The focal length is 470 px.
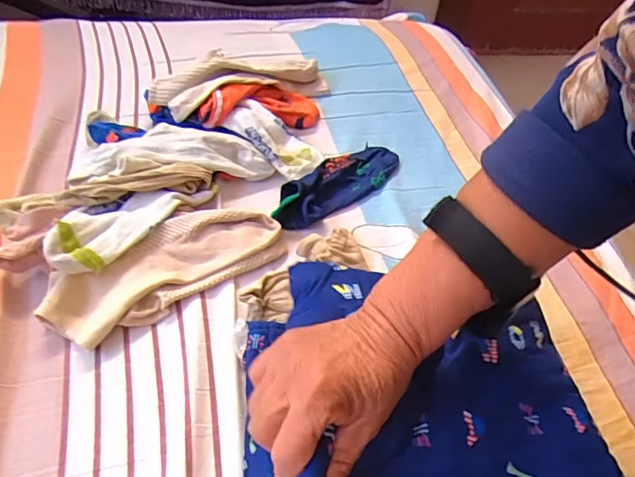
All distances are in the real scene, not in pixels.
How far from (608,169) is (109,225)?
0.403m

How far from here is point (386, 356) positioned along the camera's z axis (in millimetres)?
265

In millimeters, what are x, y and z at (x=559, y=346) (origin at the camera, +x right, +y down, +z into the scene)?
(225, 100, 436)

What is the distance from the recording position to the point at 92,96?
0.627 m

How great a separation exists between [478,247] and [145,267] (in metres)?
0.312

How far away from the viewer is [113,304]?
41.8 centimetres

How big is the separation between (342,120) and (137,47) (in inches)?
13.74

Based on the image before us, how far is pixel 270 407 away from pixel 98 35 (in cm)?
72.8

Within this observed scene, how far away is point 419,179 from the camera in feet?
1.881

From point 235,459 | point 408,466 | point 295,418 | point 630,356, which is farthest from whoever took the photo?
point 630,356

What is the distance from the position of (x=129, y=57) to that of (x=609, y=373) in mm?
730

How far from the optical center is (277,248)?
0.476 meters

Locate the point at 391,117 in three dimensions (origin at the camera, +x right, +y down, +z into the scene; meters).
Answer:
(0.103, -0.168, 0.647)

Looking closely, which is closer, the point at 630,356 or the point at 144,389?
the point at 144,389

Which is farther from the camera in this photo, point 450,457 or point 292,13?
point 292,13

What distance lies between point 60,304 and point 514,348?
0.376 meters

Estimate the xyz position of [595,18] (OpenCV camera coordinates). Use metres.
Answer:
(0.936, -0.739, 1.576)

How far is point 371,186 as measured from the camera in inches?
21.36

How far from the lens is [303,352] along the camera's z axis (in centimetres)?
26.2

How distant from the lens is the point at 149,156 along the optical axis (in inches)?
19.85

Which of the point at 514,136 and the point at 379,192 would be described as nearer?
the point at 514,136

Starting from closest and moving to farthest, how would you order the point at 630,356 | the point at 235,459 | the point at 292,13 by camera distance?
the point at 235,459 → the point at 630,356 → the point at 292,13

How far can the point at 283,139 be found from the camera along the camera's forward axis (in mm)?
569
